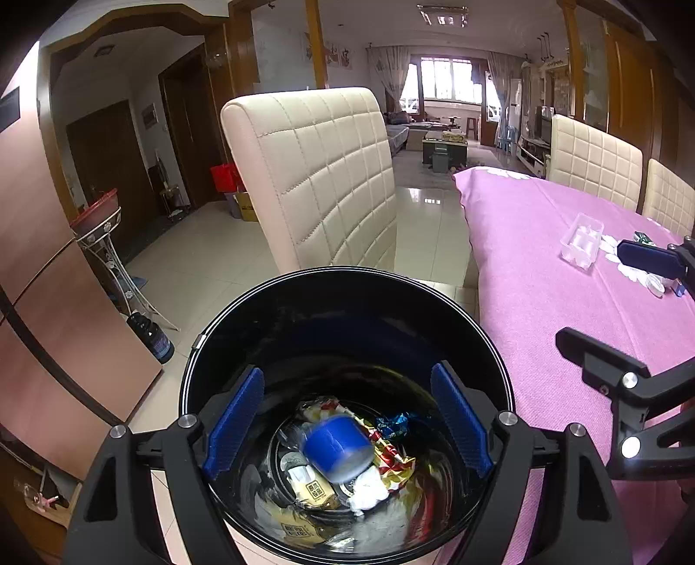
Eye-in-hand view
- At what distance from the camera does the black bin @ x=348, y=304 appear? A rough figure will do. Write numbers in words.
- Twenty-four centimetres.
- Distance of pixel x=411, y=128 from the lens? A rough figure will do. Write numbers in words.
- Three hundred ninety-six centimetres.
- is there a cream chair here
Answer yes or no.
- Yes.
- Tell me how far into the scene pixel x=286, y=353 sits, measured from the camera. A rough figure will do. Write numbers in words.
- Twenty-five centimetres.
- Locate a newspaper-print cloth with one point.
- Not found.
